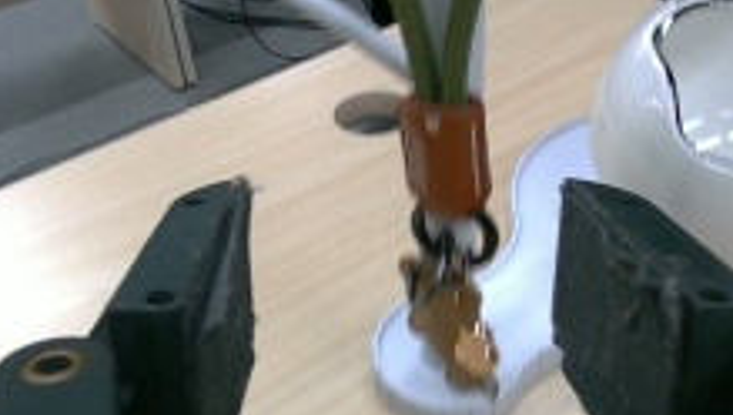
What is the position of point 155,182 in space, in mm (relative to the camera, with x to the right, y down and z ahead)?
(-116, -14, 396)

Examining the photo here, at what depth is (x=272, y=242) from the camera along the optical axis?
354 millimetres

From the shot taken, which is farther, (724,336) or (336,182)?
(336,182)

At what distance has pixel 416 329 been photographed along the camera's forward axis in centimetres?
25.3

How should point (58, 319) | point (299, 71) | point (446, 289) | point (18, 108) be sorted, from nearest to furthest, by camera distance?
point (446, 289) < point (58, 319) < point (299, 71) < point (18, 108)

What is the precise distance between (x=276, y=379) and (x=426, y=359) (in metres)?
0.06

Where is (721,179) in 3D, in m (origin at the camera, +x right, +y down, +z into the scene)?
(0.114, -0.009, 0.236)

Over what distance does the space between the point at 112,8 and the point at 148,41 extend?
7.29 inches

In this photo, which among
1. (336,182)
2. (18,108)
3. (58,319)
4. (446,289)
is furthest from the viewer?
(18,108)

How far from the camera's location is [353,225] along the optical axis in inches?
14.14

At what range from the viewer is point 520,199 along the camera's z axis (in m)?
0.35

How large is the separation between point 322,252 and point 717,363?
0.28 m

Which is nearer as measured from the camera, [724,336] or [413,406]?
[724,336]

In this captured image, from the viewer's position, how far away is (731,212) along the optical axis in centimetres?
23.9

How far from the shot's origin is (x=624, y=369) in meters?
0.09

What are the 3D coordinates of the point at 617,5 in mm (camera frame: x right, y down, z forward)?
(182, -147, 526)

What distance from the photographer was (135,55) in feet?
5.89

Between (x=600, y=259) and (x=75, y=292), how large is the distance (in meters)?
0.30

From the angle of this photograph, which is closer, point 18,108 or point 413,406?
point 413,406

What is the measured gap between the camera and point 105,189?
395 millimetres

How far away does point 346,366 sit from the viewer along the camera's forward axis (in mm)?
294

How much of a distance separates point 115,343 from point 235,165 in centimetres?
33.8

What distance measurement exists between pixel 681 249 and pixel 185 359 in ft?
0.18
